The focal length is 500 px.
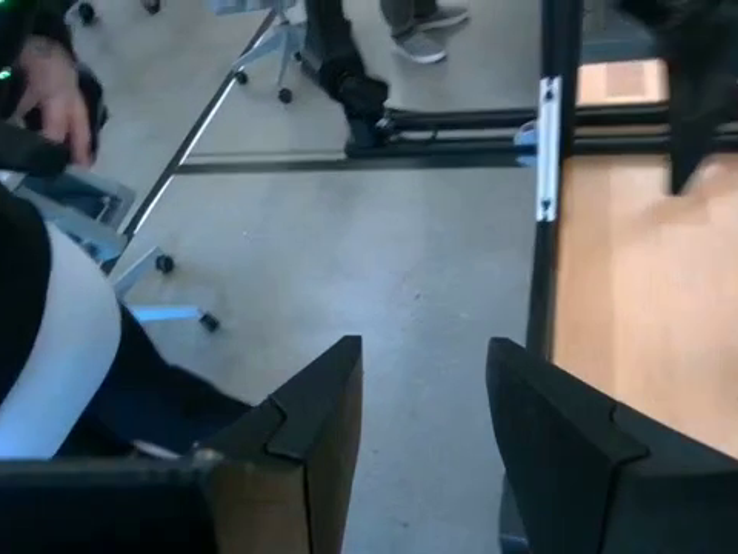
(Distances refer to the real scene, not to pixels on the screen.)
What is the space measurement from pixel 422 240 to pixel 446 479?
0.778 m

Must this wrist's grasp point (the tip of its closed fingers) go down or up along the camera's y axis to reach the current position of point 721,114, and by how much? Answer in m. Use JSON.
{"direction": "up", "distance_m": 0.092}

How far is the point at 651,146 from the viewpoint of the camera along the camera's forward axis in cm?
56.9

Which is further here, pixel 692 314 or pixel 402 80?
pixel 402 80

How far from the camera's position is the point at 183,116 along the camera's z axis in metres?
2.601

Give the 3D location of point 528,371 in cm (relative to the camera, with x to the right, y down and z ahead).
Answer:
(2.8, 1.6, 8.6)

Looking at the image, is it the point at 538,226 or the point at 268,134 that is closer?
the point at 538,226

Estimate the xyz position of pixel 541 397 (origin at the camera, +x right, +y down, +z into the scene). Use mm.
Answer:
(27, 19, 76)

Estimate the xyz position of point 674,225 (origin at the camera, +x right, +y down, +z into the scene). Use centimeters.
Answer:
(31.8, -5.4, 50.8)

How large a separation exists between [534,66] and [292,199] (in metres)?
1.169

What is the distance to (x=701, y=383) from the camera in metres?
0.410

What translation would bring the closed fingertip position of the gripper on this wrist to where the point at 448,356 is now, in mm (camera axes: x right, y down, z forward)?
(213, 207, 1313)

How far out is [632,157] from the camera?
1.892 ft

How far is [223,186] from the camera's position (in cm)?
215.3

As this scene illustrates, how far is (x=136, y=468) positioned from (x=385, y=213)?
1.799 m

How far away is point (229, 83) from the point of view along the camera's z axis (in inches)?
105.54

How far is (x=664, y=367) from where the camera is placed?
1.401 feet

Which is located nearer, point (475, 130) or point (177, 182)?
point (475, 130)

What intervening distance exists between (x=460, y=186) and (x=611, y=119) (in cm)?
120.4

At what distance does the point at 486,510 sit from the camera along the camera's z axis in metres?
1.164

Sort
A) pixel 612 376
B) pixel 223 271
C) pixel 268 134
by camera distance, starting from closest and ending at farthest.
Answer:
pixel 612 376
pixel 223 271
pixel 268 134

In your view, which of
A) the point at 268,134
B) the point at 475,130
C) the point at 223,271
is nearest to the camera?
the point at 475,130

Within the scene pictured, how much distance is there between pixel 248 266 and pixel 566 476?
1818mm

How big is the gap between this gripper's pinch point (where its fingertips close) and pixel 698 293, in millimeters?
458

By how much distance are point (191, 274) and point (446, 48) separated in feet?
5.131

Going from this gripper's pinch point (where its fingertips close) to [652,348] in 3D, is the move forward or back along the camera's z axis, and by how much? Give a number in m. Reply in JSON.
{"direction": "forward", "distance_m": 0.331}

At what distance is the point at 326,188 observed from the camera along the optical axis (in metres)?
1.977
